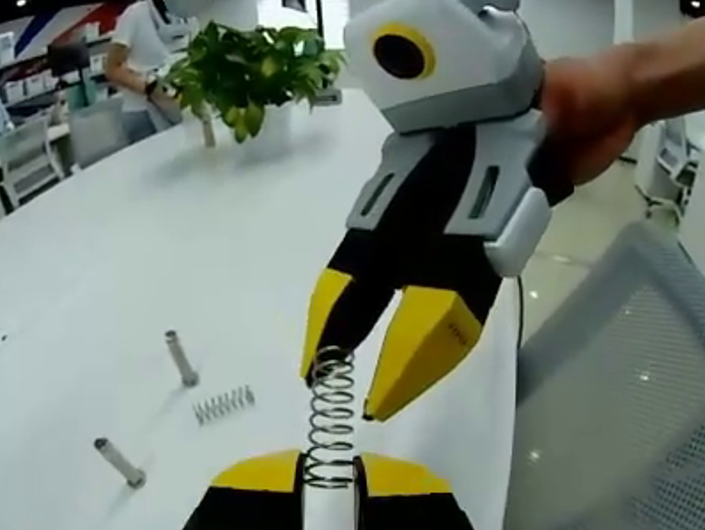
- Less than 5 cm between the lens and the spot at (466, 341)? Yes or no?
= No
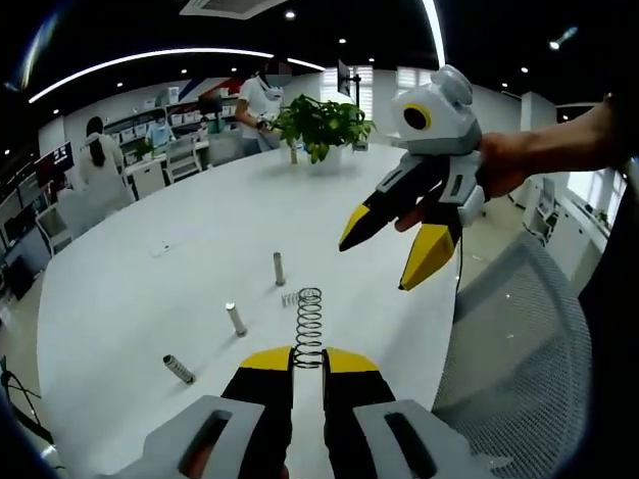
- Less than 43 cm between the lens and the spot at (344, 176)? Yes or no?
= No
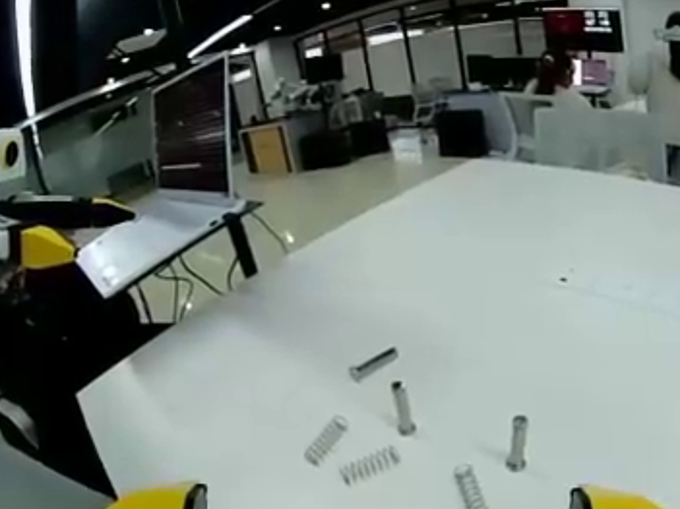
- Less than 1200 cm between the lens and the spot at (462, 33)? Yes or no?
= Yes
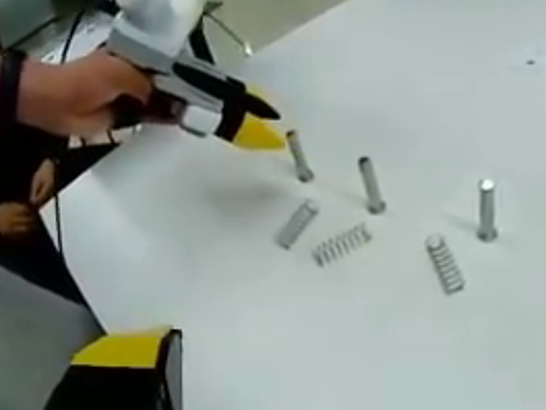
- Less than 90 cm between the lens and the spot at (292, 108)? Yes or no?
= Yes
